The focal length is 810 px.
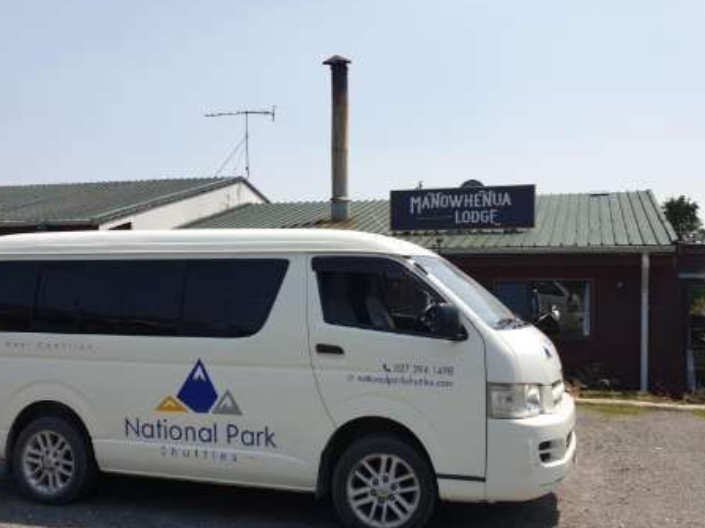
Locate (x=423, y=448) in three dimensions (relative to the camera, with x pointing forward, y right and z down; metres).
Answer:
(5.71, 0.50, 1.31)

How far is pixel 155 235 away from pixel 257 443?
192cm

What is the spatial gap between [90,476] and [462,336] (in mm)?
3362

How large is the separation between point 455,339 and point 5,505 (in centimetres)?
404

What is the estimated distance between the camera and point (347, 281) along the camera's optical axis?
237 inches

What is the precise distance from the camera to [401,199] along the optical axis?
1847 cm

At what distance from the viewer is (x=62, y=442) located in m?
6.69

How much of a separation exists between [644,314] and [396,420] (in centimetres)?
1122

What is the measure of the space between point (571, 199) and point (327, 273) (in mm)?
15689

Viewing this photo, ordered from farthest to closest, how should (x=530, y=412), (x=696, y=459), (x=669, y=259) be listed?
(x=669, y=259)
(x=696, y=459)
(x=530, y=412)

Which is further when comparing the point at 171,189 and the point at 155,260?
the point at 171,189

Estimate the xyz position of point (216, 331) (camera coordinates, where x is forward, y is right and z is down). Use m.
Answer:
(6.24, -1.05, 0.52)

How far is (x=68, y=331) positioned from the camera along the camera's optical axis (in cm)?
670

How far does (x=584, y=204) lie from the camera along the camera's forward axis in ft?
64.9

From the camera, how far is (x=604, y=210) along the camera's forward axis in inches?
741

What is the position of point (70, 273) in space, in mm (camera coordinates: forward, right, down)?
(6805, -2372, 80)

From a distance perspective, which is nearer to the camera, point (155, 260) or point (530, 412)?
point (530, 412)

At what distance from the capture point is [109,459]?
6.55 m

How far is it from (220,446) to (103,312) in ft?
4.94

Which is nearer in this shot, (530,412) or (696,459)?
(530,412)

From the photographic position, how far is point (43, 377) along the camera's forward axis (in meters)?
6.71

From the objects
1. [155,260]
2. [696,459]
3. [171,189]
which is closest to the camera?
[155,260]

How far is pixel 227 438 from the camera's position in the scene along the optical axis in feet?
20.2
